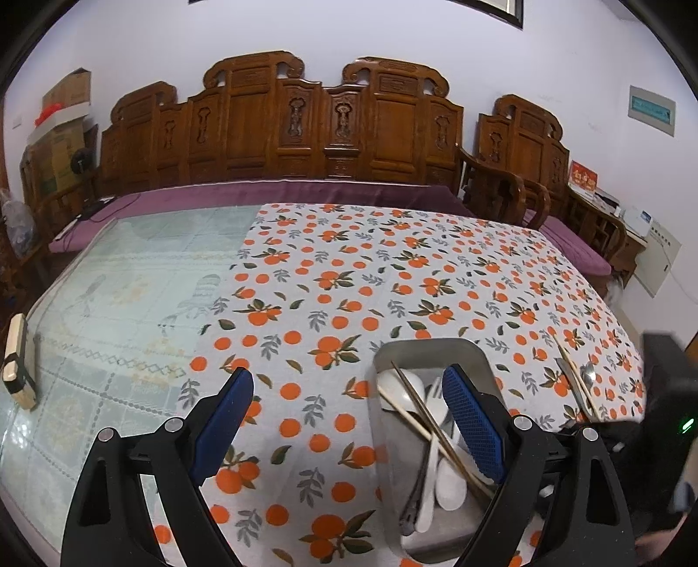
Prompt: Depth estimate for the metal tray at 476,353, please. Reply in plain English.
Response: The metal tray at 476,353 sits about 25.9cm away.

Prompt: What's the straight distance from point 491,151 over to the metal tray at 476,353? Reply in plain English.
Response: roughly 135.3cm

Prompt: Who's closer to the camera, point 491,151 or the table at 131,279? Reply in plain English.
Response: Should be the table at 131,279.

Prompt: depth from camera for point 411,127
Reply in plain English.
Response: 107.4cm or so.

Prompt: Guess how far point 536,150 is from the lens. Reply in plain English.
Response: That's 108.6cm.

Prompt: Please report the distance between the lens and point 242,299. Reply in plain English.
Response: It's 36.4cm away.

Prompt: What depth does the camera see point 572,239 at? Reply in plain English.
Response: 95.8cm, roughly.

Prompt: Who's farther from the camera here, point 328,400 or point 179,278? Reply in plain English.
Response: Point 179,278, I'd say.

